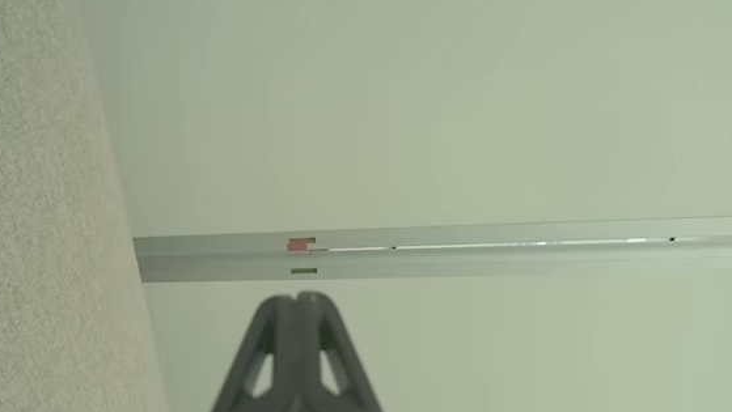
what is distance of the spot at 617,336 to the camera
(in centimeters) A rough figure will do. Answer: 84
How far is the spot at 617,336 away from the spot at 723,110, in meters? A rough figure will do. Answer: 0.29
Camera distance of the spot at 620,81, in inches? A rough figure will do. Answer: 28
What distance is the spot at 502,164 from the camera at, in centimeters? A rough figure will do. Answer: 74
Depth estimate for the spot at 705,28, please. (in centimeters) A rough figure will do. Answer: 70
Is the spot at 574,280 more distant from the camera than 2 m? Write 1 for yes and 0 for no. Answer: 0
